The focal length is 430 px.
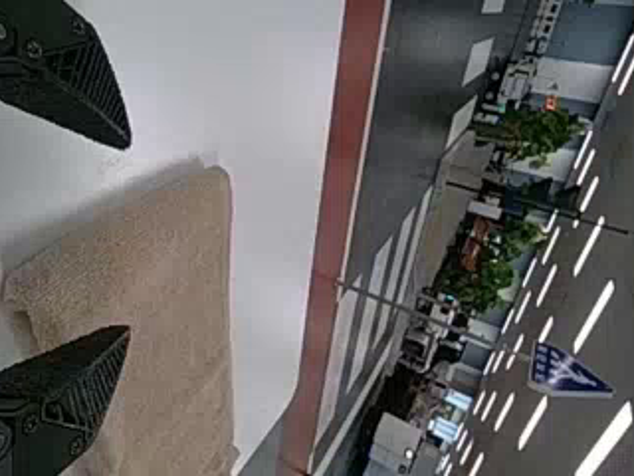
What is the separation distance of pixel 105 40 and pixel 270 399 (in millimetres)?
550

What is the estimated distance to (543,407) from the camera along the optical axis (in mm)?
7267

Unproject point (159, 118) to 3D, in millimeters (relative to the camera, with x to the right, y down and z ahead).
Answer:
(-103, -78, 274)

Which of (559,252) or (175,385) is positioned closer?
(175,385)

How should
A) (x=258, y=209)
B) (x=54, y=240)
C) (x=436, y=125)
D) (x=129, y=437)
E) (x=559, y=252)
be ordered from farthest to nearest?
(x=559, y=252) > (x=436, y=125) > (x=258, y=209) > (x=129, y=437) > (x=54, y=240)

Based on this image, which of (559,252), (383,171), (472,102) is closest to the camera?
(383,171)

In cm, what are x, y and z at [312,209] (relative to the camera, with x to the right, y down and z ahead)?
(-0.7, -3.6, 54.6)

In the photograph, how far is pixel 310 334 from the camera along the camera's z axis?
3646 mm

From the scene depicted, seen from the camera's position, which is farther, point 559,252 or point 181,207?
point 559,252

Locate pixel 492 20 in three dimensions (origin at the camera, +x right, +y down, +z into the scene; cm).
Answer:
(271.9, -338.3, 678.9)

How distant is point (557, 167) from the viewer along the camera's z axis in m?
13.248

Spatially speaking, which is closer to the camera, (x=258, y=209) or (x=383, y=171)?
(x=258, y=209)

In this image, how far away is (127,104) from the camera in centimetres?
24.8

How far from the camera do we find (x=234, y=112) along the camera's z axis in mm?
342

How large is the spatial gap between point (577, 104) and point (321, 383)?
1310.5cm

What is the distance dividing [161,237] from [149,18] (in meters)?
0.133

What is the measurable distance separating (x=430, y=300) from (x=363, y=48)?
18.535 ft

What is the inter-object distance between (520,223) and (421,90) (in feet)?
35.556

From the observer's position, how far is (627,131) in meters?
8.644

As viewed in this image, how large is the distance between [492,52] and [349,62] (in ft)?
20.408

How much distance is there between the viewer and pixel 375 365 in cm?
709.4

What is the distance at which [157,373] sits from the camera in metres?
0.329

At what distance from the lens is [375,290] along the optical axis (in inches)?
210.09
